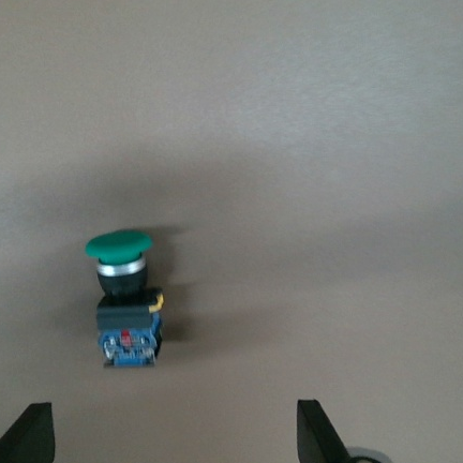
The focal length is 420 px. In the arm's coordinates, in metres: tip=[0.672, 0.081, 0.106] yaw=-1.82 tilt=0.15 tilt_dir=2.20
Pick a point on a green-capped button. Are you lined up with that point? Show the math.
Green-capped button: pixel (118, 248)
Spot straight below the gripper: (202, 305)
Gap right in the image ≈ -0.048 m
Gap up in the image ≈ 0.043 m
Image right, in the arm's axes = (cos(yaw), sin(yaw)) = (cos(-1.82), sin(-1.82)) = (-0.247, -0.969)
Image up, in the arm's axes = (-sin(yaw), cos(yaw)) = (0.969, -0.247)
Move = gap right × image right + gap up × image up = -0.048 × (-0.247, -0.969) + 0.043 × (0.969, -0.247) = (0.054, 0.036) m
Target = tip + move = (0.672, 0.081) + (0.054, 0.036) = (0.726, 0.117) m
Length of the move = √(0.054² + 0.036²) = 0.065 m
Lined up (within 0.02 m)? 0.065 ≥ 0.02, so no
